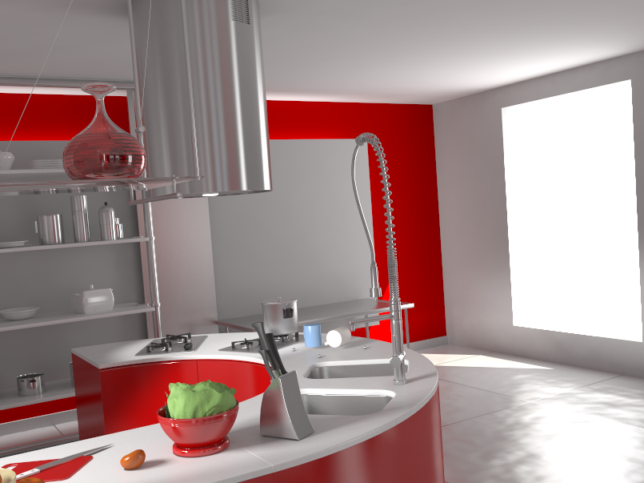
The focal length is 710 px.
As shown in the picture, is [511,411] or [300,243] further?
[300,243]

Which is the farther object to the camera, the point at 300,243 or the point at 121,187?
the point at 300,243

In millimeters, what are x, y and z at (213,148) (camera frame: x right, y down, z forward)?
(-509, -434, 3338)

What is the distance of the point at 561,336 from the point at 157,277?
3.61 m

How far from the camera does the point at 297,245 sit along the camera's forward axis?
253 inches

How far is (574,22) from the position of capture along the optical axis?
448cm

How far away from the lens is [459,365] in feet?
21.8

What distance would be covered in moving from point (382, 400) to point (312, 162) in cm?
424

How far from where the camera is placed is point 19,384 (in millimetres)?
4879

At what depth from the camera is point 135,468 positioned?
186 centimetres

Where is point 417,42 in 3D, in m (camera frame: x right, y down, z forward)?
(0.63, -1.32, 4.71)

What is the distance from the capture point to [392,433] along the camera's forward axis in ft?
6.94

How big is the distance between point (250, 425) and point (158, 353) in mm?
1446

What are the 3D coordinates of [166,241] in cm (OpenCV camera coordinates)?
(-126, 0, 574)

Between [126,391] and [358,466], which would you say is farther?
[126,391]

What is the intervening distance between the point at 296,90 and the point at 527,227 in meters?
2.65

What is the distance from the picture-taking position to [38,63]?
461 centimetres

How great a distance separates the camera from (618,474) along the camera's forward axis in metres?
3.78

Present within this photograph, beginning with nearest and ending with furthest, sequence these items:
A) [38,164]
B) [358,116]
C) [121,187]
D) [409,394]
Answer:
[121,187] → [409,394] → [38,164] → [358,116]

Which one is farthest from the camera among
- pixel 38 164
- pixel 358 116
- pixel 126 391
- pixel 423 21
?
pixel 358 116

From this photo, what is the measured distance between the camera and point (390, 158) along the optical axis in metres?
7.35

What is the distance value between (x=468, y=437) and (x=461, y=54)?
2.71 m

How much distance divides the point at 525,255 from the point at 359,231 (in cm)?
167
